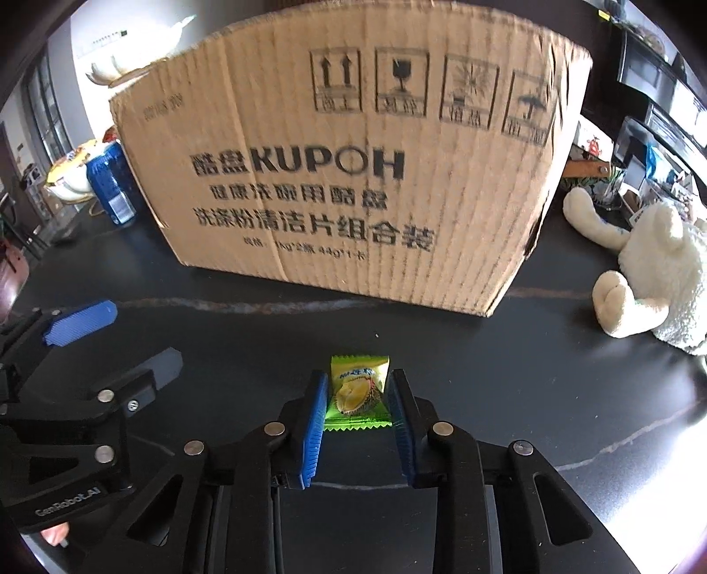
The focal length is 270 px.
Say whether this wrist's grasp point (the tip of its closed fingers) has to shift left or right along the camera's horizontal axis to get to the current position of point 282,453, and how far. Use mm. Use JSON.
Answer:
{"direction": "left", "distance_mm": 23}

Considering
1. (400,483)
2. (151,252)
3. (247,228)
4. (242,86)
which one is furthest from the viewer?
(151,252)

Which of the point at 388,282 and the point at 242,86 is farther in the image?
the point at 388,282

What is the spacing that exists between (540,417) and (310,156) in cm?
17.2

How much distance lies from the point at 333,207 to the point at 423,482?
109mm

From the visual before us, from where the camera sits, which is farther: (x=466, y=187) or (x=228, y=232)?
(x=228, y=232)

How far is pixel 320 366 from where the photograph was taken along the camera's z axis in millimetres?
144

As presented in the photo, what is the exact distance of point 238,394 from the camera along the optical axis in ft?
0.443

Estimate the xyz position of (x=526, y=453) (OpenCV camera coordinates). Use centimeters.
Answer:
(5.0, 4.4, 6.0)

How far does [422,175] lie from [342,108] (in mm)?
38

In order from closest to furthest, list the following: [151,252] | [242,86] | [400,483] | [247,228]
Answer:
[242,86] → [400,483] → [247,228] → [151,252]

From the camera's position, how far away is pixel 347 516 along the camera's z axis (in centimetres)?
9.9

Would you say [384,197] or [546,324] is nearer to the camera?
[384,197]

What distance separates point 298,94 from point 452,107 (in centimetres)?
5.2

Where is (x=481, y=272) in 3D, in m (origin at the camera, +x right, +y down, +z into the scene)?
(0.059, -0.015, 0.121)

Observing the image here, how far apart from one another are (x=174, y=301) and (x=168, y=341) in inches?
1.36

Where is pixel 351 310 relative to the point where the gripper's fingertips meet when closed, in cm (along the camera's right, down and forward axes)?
(-0.5, -3.3, 3.5)

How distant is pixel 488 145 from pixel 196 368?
0.185m

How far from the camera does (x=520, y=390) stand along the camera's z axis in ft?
0.422

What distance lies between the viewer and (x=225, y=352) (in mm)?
150

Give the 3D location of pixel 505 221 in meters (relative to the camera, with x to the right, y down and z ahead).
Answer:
(0.059, -0.033, 0.094)

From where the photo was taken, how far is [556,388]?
12.6 centimetres

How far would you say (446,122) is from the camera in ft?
0.231

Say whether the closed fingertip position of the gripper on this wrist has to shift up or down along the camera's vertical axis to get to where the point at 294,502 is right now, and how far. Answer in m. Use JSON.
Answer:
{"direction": "down", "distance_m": 0.059}

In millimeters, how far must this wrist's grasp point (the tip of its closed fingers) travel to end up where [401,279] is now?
55

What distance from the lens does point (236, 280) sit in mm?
181

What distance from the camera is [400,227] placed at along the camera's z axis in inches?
4.43
